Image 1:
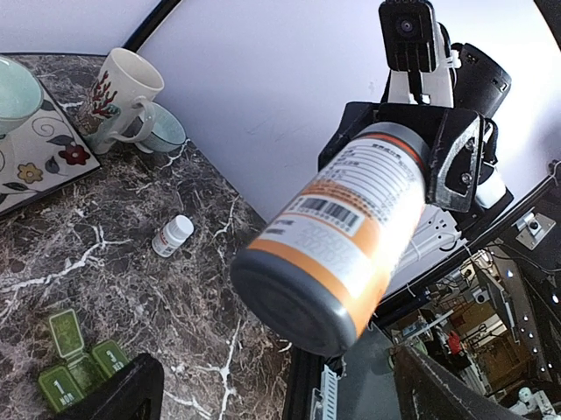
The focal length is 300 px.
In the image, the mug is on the left.
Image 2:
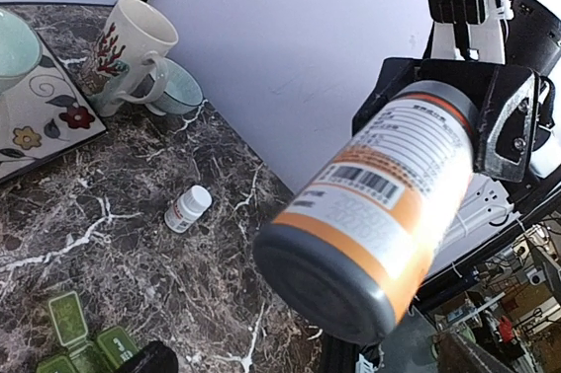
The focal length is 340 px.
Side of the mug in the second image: left.
